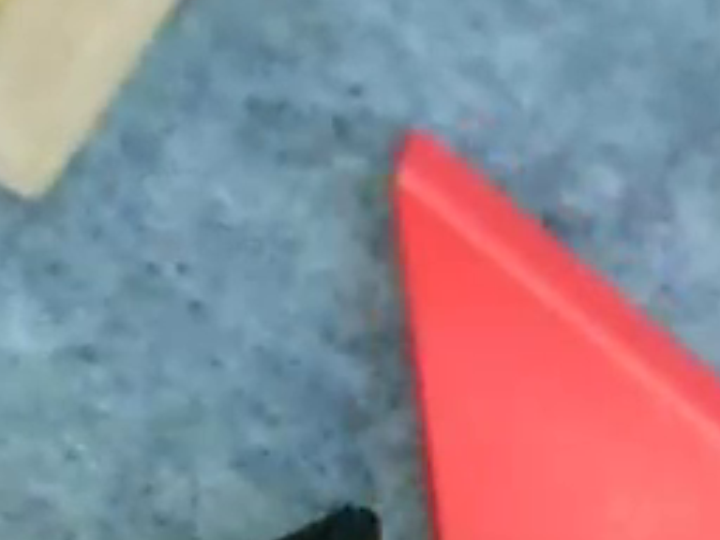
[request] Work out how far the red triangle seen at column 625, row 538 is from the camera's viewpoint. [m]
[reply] 0.103
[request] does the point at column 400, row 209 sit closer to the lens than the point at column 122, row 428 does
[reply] yes
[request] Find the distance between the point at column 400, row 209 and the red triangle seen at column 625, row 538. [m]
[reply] 0.034
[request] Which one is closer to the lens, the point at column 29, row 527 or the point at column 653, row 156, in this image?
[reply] point at column 653, row 156
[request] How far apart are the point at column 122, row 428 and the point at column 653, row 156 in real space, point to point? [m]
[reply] 0.055
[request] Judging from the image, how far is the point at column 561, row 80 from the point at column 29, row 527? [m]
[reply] 0.069
